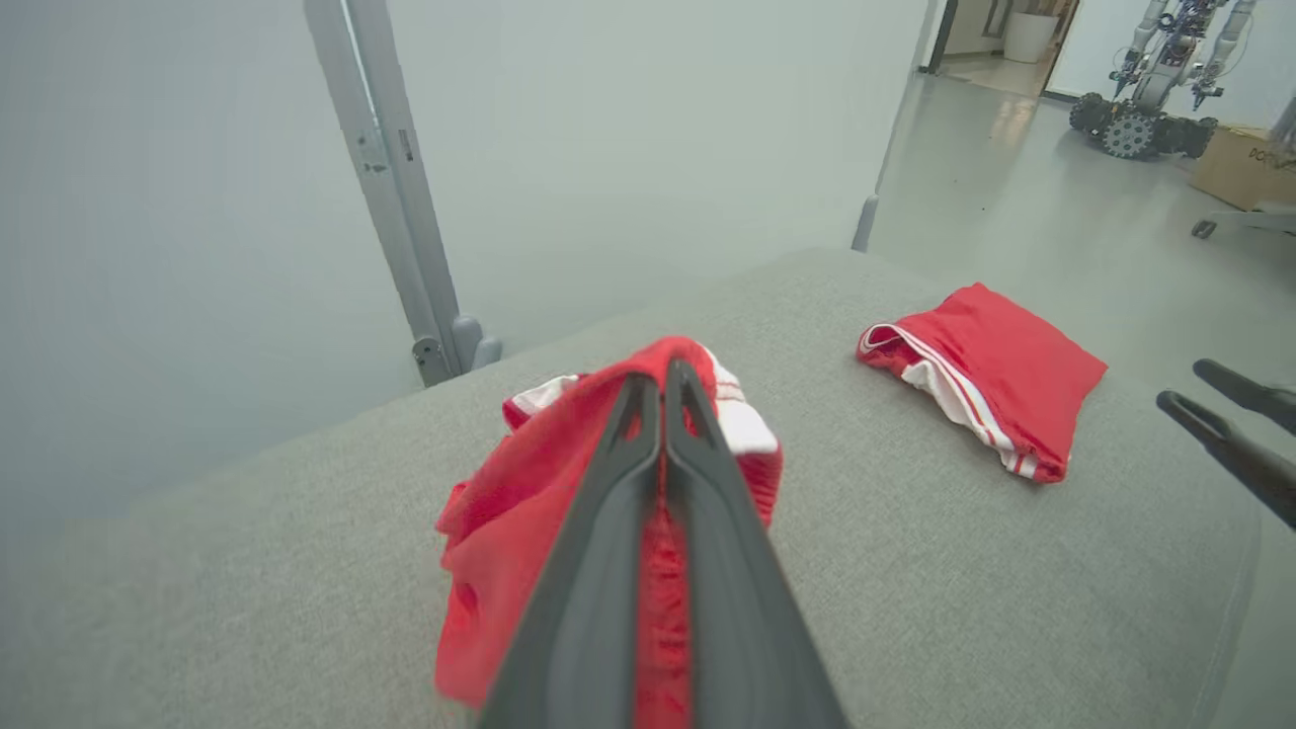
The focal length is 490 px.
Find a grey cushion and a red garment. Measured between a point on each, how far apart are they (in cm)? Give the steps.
Grey cushion: at (1019, 603), depth ≈ 28.1 cm
Red garment: at (974, 350), depth ≈ 42.1 cm
Gap across the image ≈ 16.2 cm
Depth gap = 42.1 − 28.1 = 14.0 cm
Distance = √(gap across the image² + depth gap²) = √(16.2² + 14.0²) = 21.4 cm
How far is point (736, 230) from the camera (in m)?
0.948
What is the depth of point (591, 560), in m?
0.062
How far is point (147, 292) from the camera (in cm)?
48.2
